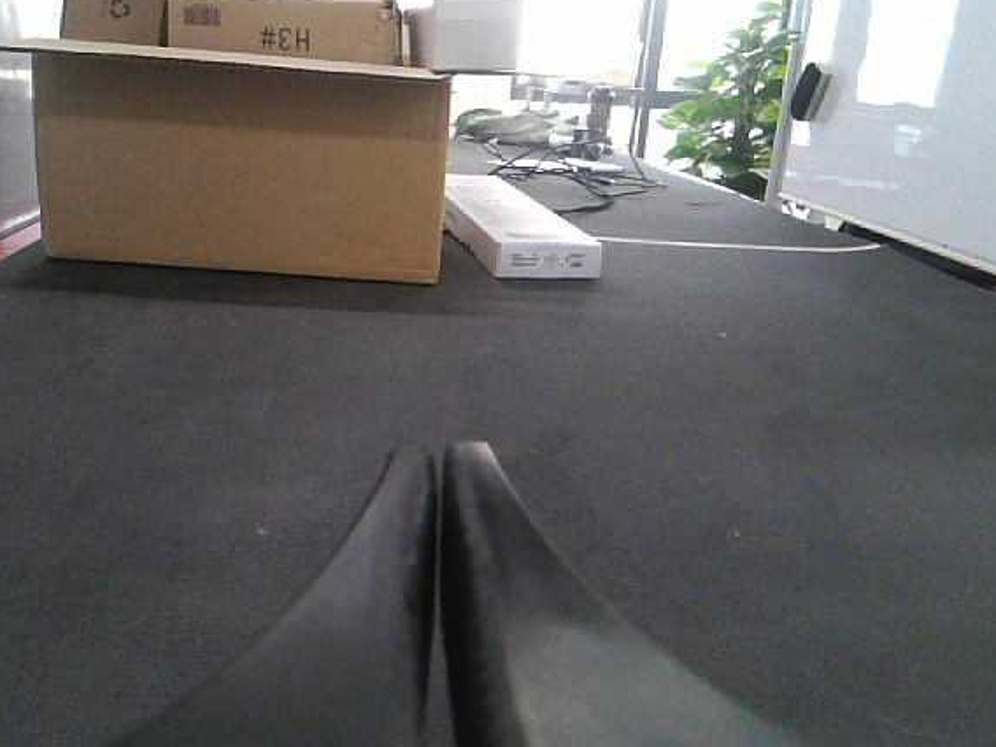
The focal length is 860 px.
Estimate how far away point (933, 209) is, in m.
1.355
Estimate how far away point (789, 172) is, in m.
1.812
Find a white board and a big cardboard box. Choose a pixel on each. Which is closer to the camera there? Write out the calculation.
White board: pixel (924, 81), depth ≈ 139.4 cm
Big cardboard box: pixel (241, 160), depth ≈ 94.7 cm
Comparison: 94.7 < 139.4
Closer: big cardboard box
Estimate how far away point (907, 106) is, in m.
1.434
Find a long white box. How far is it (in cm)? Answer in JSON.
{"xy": [521, 230], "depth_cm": 112.3}
